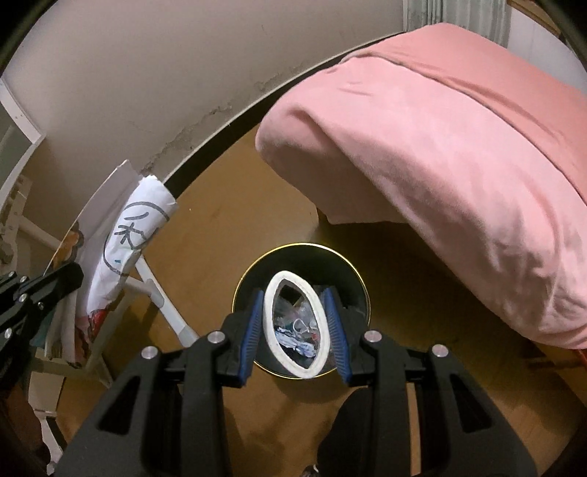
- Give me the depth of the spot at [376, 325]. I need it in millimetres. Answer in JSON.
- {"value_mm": 547}
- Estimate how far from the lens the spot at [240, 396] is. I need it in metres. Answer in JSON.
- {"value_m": 0.527}
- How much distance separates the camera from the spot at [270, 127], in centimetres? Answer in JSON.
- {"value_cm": 31.2}
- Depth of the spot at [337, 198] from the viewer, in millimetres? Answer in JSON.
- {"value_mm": 345}
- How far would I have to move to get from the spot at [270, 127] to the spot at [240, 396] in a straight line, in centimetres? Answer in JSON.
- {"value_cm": 67.1}
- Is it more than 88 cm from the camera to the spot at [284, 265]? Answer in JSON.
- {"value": false}
